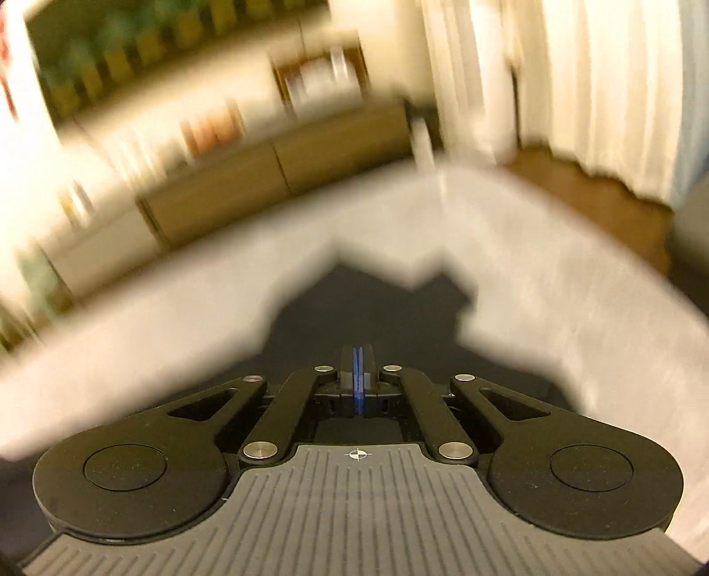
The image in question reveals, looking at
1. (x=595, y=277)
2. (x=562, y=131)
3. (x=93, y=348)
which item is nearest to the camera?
(x=595, y=277)

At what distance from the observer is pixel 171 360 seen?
277mm

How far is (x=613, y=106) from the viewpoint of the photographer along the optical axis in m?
0.85

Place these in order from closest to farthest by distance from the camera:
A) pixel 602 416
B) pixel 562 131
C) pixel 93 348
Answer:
pixel 602 416 < pixel 93 348 < pixel 562 131

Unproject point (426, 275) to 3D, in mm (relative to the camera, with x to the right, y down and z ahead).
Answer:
(57, -8, 290)

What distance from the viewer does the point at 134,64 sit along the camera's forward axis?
89.1 cm

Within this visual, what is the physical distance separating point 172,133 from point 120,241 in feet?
1.79

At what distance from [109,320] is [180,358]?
0.19 metres

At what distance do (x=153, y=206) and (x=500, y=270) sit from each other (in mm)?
1245

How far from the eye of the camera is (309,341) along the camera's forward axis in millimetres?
259

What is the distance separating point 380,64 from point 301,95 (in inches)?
22.61

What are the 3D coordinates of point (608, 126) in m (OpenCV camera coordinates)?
(0.984, -0.629, 0.930)

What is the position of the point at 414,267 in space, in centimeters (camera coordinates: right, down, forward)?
(4.8, -1.5, 30.1)

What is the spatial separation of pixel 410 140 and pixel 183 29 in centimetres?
111.0

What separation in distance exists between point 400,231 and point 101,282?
1.45 meters

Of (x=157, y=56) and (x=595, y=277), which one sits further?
(x=157, y=56)

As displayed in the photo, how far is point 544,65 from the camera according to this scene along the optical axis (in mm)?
1021

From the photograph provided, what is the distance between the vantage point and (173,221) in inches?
44.15

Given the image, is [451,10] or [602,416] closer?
[602,416]

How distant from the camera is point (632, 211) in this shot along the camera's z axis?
93.7cm

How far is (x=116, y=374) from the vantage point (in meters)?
0.28

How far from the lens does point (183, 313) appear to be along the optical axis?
0.33 meters

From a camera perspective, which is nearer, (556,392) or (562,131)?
(556,392)
